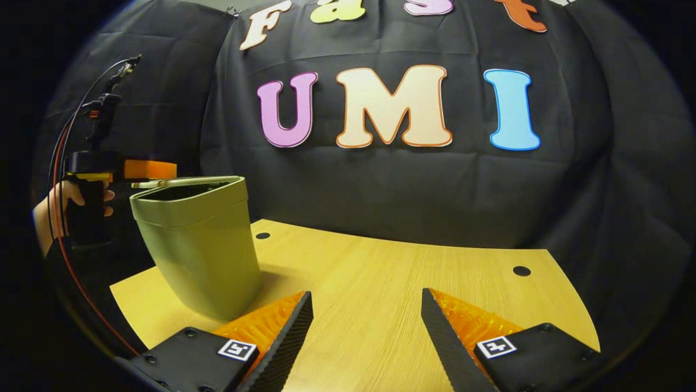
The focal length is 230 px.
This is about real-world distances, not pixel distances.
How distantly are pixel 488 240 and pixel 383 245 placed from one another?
34.7 cm

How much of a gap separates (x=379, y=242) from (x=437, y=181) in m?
0.287

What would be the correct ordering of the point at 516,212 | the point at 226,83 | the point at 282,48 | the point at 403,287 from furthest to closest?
the point at 226,83 → the point at 282,48 → the point at 516,212 → the point at 403,287

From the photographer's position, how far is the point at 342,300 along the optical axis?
0.443 metres

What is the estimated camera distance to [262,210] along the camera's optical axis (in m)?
0.911

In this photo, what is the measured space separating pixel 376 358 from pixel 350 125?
2.279 feet

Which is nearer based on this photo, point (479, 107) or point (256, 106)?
point (479, 107)

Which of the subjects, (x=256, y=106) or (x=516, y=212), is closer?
(x=516, y=212)

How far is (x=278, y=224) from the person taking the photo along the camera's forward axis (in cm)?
87.2

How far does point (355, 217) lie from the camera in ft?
2.484

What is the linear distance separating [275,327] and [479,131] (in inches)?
26.69

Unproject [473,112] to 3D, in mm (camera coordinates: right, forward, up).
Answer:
(362, 535, 279)

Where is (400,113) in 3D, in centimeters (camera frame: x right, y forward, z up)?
(15.4, 61.6, 28.0)

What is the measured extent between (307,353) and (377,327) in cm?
14.6

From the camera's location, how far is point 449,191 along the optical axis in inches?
24.28

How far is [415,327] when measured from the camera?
34.4 centimetres

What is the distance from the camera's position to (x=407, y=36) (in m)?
0.546

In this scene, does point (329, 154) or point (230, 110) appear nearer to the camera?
point (329, 154)

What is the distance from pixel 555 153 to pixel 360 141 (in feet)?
2.079

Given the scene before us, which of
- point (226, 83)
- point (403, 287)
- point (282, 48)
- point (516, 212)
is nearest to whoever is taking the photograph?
point (403, 287)

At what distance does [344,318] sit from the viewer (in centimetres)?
38.9

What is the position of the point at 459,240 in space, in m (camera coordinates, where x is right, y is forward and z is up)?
(0.354, 0.638, -0.163)

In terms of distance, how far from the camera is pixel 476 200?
1.931ft
